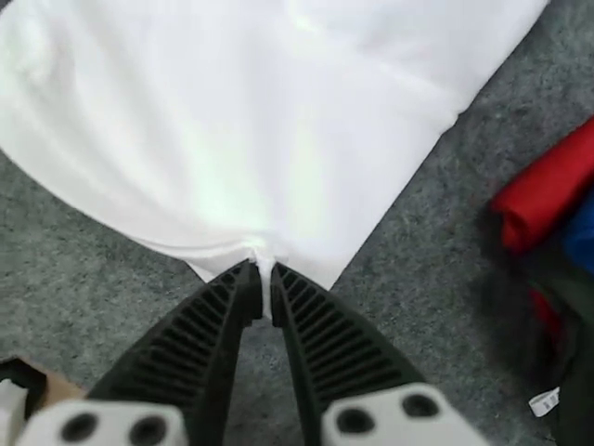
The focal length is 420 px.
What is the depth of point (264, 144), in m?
0.155
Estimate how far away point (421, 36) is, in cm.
15.3
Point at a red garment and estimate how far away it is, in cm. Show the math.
Position in the image: (551, 186)
Endpoints: (532, 163), (572, 207)
Apparent size = sqrt((572 - 532)^2 + (207 - 163)^2) = 59 px
True size ≈ 2.3 cm
Distance from the camera = focal length * true size / apparent size = 420 * 2.3 / 59 = 16.4 cm
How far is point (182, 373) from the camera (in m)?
0.087
